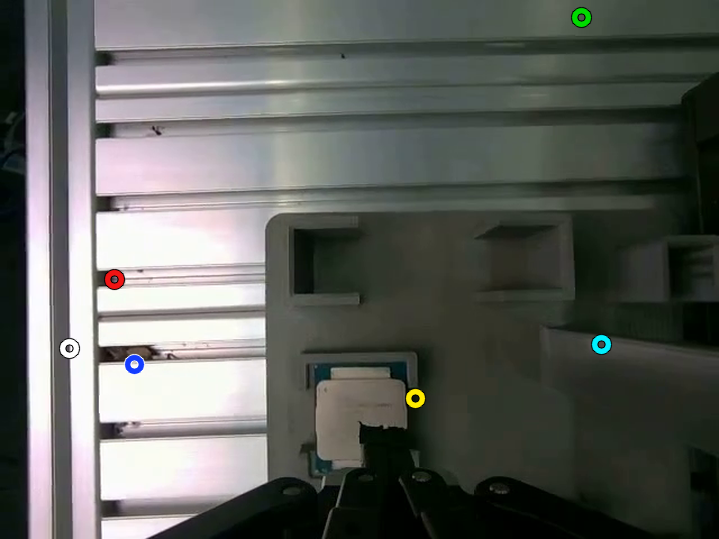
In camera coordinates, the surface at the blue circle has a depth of 23 centimeters.
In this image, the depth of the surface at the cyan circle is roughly 18 centimeters.
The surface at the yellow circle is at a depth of 23 centimeters.
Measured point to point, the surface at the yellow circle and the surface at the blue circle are 15 centimeters apart.
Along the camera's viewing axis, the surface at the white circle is 23 centimeters out.
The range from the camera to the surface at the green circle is 24 centimeters.
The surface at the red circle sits 24 centimeters from the camera.
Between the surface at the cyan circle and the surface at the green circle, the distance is 18 centimeters.
